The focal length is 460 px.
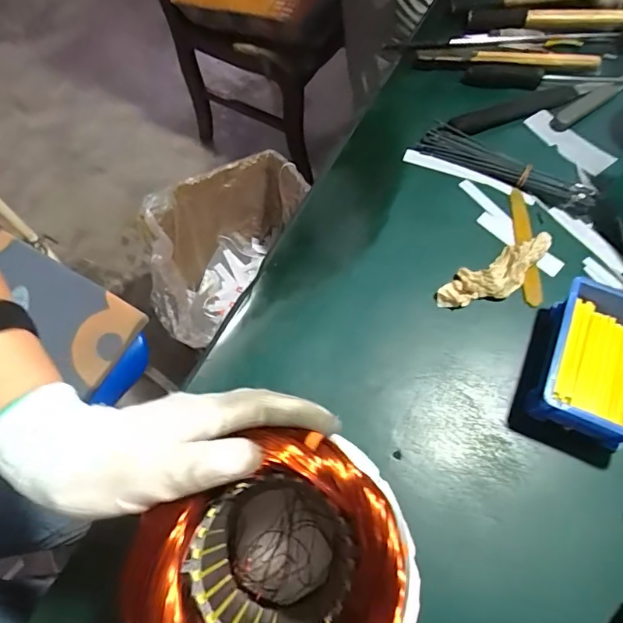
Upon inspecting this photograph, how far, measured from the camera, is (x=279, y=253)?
0.552 metres

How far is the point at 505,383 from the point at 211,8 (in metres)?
1.124

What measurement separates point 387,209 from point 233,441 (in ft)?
1.300

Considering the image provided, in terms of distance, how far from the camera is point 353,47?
112.0 centimetres

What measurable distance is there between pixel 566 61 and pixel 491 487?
1.946ft

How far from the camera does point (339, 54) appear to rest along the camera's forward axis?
1599 millimetres

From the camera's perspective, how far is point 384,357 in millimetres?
493

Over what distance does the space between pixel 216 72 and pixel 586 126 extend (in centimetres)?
150.9

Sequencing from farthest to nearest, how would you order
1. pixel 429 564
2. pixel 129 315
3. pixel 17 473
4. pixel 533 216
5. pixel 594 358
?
pixel 129 315, pixel 533 216, pixel 594 358, pixel 429 564, pixel 17 473

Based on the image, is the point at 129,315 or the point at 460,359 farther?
the point at 129,315

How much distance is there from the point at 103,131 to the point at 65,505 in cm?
177.3

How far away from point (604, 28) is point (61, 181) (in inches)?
67.96

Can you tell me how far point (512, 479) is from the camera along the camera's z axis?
1.430 ft

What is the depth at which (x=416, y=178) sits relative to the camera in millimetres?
599

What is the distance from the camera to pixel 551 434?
0.447 metres

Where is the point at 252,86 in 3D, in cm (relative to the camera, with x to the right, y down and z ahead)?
(-21.8, -83.5, 170.7)

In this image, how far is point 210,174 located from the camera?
1.033m

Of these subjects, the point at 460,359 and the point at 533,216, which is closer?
the point at 460,359

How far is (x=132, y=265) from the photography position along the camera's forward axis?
1.462m

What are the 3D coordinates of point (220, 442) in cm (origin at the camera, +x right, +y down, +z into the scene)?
(-4.9, 7.1, 24.8)

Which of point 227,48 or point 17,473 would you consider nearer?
point 17,473

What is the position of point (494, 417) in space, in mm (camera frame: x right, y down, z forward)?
(183, 105, 460)

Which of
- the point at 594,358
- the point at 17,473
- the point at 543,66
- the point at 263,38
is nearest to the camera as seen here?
the point at 17,473
